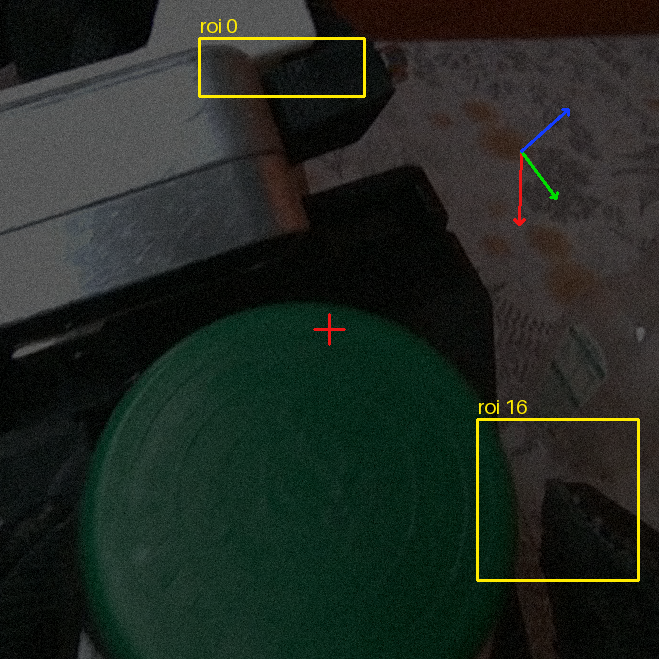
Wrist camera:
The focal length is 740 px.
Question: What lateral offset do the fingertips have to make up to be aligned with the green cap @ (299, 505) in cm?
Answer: 0.2cm to the left, roughly.

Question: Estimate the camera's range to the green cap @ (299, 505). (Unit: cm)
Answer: It's 6.8cm away.

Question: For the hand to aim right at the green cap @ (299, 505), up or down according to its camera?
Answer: Up, in the camera frame.

